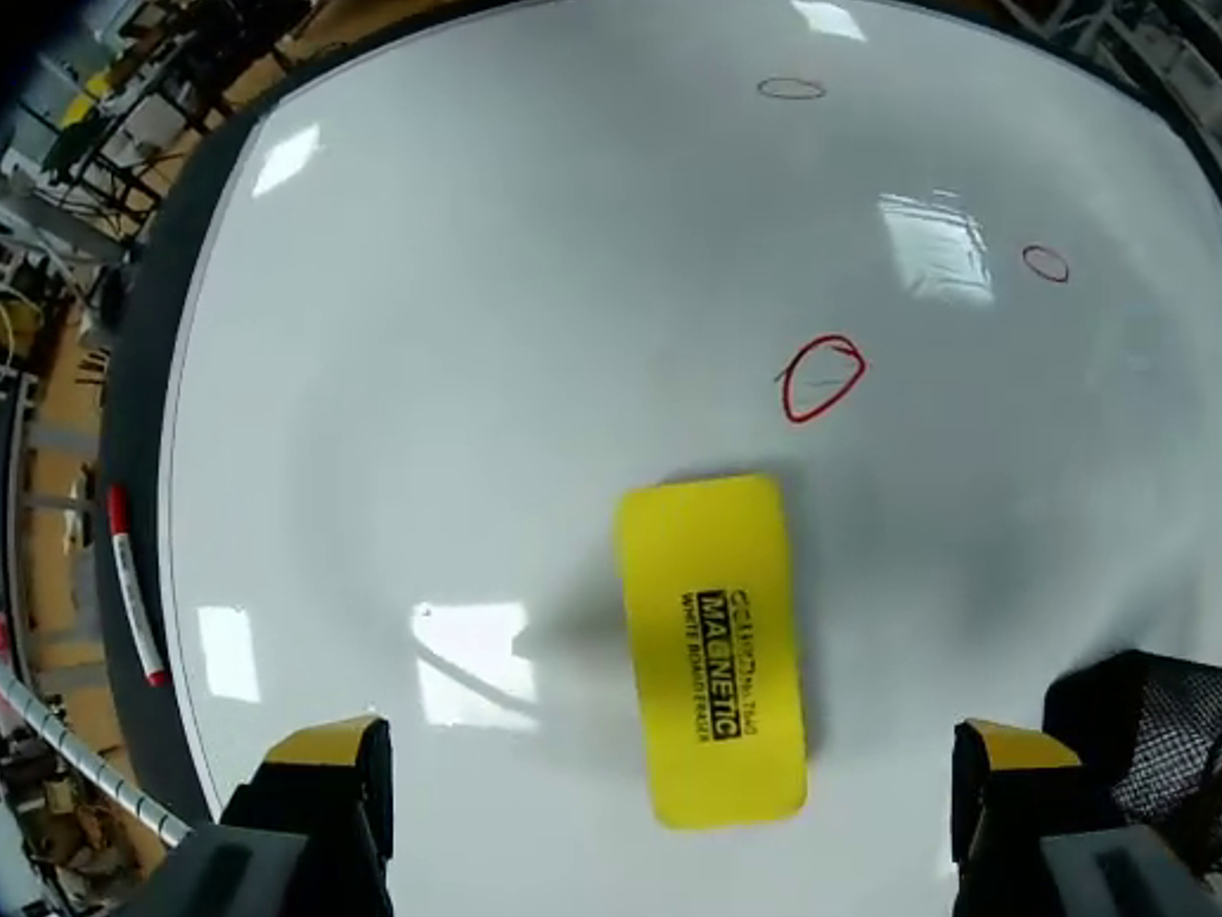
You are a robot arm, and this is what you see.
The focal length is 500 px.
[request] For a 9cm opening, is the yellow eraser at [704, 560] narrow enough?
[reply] yes
